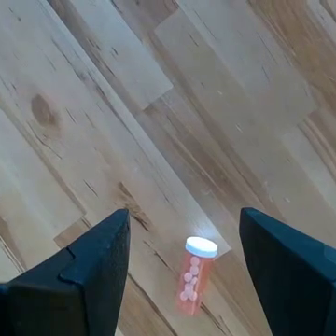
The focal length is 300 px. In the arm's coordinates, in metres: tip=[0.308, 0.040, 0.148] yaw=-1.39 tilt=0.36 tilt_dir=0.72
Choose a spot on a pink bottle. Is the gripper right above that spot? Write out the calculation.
Pink bottle: pixel (192, 271)
Going straight down, the gripper lands at: (206, 180)
Gap right in the image ≈ -0.011 m
Gap up in the image ≈ -0.080 m
Image right, in the arm's axes = (cos(yaw), sin(yaw)) = (cos(-1.39), sin(-1.39)) = (0.180, -0.984)
Image up, in the arm's axes = (-sin(yaw), cos(yaw)) = (0.984, 0.180)
Move = gap right * image right + gap up * image up = -0.011 * (0.180, -0.984) + (-0.080) * (0.984, 0.180) = (-0.081, -0.004) m
Target = tip + move = (0.308, 0.040) + (-0.081, -0.004) = (0.227, 0.036) m
Length of the move = sqrt((-0.081)^2 + (-0.004)^2) = 0.081 m
Lined up (within 0.02 m)? 0.081 >= 0.02, so no
